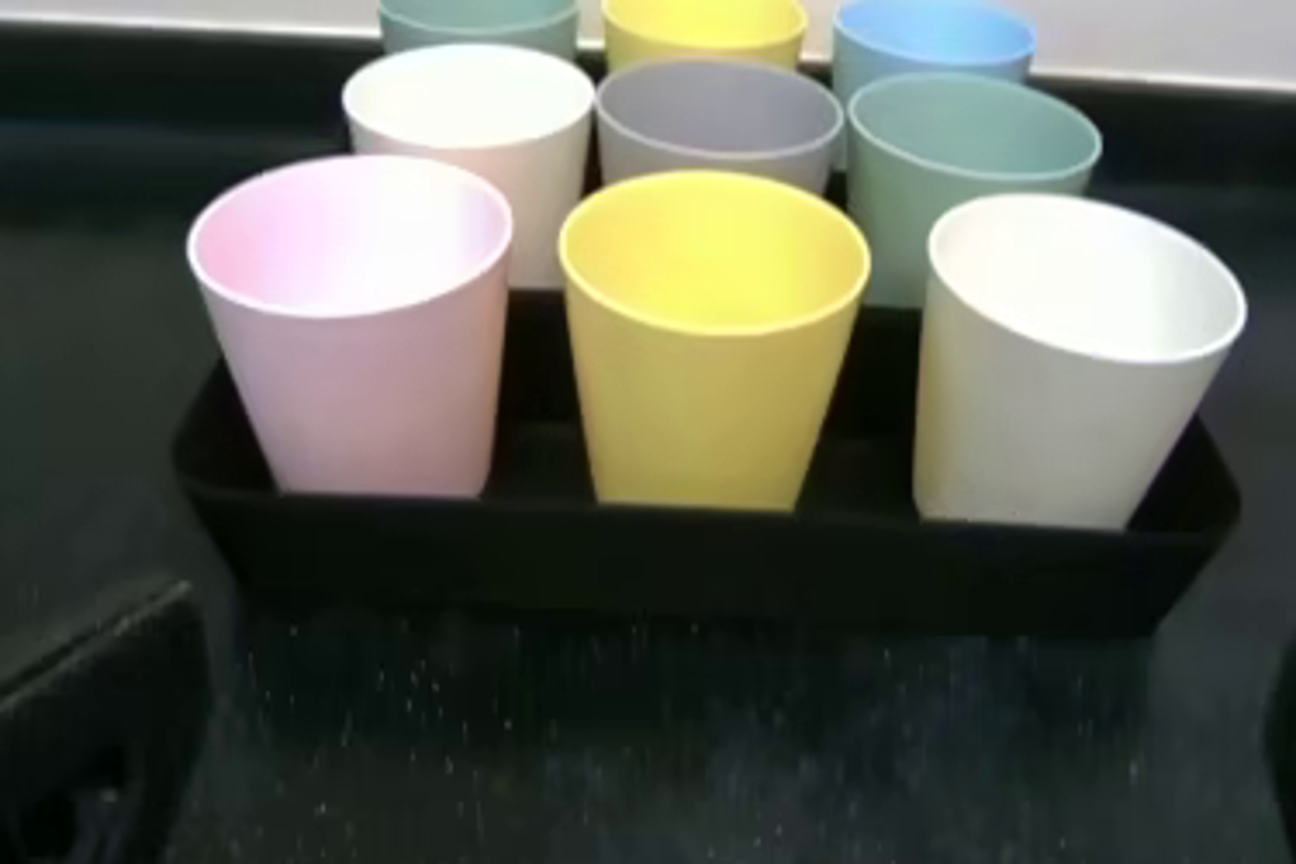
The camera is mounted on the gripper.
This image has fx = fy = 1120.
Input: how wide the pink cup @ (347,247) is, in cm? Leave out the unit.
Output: 6.6
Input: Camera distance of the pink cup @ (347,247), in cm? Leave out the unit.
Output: 29.6
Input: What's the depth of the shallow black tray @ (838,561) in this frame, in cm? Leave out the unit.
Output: 27.5
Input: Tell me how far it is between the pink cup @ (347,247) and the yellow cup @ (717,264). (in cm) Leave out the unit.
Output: 9.9
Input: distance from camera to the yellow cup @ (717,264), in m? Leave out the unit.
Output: 0.309
